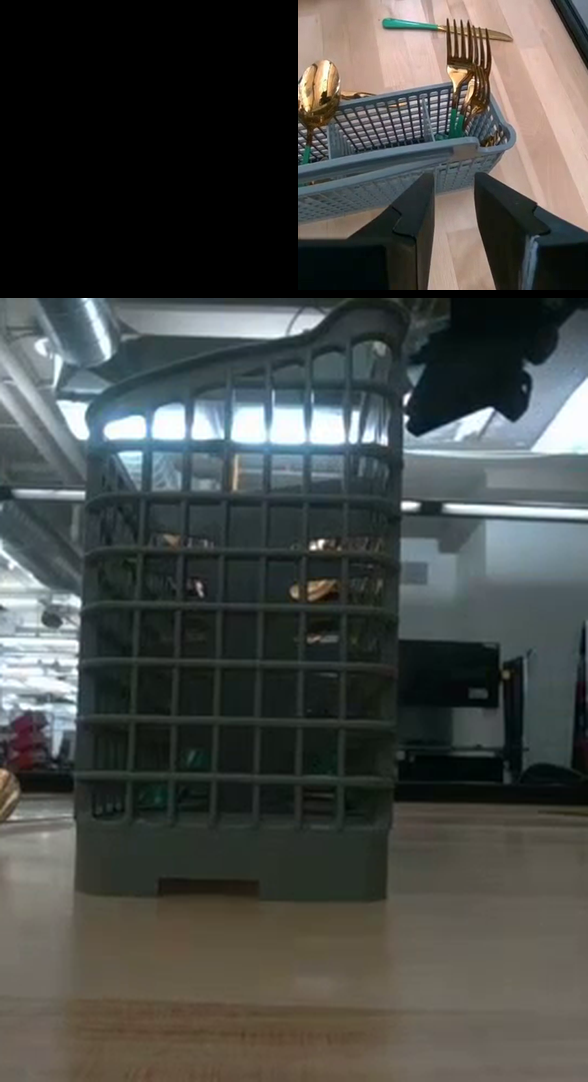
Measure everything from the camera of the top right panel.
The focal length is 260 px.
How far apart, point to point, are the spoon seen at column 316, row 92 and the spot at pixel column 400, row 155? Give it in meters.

Roughly 0.141 metres.

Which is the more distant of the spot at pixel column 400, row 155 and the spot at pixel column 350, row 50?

The spot at pixel column 350, row 50.

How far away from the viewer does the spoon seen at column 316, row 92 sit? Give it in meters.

Roughly 0.253 metres.

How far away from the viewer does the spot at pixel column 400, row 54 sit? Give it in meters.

Roughly 0.449 metres.

